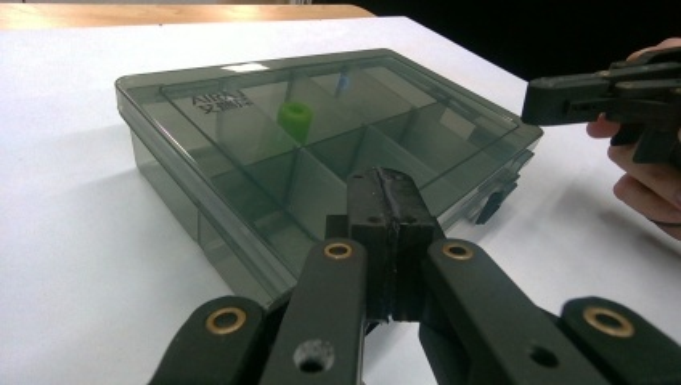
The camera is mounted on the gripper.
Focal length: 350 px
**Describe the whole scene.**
A translucent, dark-tinted plastic box with divided compartments sits closed on a white surface, with a bright green object visible through its lid. A black gripper with brass-coloured rings at its joints reaches in from the bottom of the view. On the right, a hand is next to another black gripper-like device.

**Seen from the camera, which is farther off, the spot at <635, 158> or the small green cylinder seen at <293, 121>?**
the spot at <635, 158>

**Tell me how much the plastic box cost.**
The photo doesn't show what the box cost, so I can't tell.

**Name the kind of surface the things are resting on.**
A white tabletop

